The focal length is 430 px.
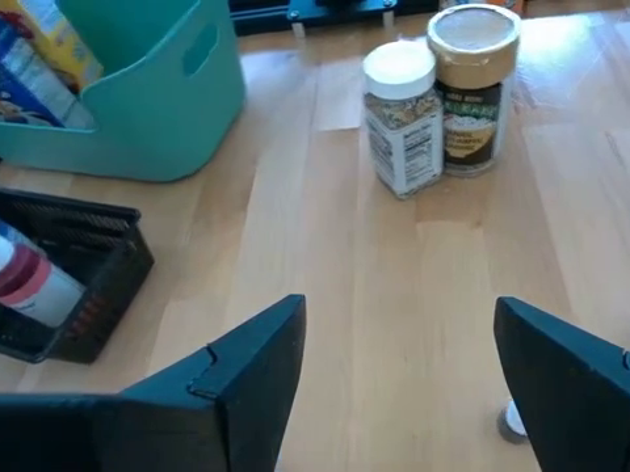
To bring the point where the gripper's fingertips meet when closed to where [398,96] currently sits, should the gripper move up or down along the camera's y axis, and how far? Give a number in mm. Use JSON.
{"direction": "up", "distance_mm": 107}

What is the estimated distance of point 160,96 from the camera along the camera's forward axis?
1.090 feet

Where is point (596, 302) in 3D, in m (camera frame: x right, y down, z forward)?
(0.180, 0.043, 0.253)

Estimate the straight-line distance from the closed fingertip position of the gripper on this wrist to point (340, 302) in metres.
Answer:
0.19

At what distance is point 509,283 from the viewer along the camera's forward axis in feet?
0.90

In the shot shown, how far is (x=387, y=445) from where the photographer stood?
236 mm

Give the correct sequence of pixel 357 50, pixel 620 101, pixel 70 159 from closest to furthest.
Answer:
pixel 620 101 < pixel 70 159 < pixel 357 50

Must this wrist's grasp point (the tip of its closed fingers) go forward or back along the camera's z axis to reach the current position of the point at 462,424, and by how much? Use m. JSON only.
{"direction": "forward", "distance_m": 0.125}

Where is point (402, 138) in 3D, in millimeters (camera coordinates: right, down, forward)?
(59, -66, 283)

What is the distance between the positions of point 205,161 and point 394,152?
0.627 feet

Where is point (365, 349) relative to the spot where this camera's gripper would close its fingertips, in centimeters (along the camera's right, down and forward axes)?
(1.1, 5.3, 16.4)

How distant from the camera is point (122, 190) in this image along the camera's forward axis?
1.353 ft

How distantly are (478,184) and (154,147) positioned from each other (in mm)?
264

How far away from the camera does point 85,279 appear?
1.164ft

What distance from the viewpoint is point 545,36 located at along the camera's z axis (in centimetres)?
42.0

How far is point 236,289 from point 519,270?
0.662 ft

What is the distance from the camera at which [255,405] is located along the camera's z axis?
0.07m

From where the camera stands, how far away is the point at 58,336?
267 mm

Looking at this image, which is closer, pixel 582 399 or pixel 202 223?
pixel 582 399

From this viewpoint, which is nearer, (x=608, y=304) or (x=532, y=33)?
(x=608, y=304)

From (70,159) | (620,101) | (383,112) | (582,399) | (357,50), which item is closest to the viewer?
(582,399)

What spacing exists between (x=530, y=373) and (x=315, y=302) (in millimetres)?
223

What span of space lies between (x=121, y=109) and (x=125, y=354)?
0.578 ft

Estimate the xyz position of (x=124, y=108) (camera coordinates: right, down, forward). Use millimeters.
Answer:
(-138, -93, 324)

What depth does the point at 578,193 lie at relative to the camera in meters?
0.30

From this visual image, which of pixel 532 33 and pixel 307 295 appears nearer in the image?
pixel 307 295

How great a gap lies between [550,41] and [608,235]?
245mm
